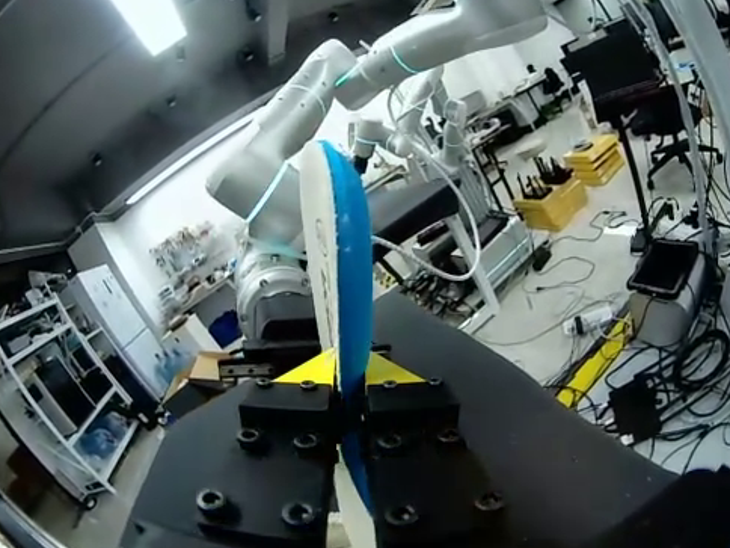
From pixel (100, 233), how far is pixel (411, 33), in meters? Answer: 4.82
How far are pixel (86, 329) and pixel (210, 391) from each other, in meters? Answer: 2.83
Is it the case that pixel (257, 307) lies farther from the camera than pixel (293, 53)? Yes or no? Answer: no
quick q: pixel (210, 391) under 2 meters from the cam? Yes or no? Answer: yes
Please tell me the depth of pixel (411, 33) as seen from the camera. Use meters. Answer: 0.37
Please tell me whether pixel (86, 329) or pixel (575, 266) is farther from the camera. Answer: pixel (86, 329)
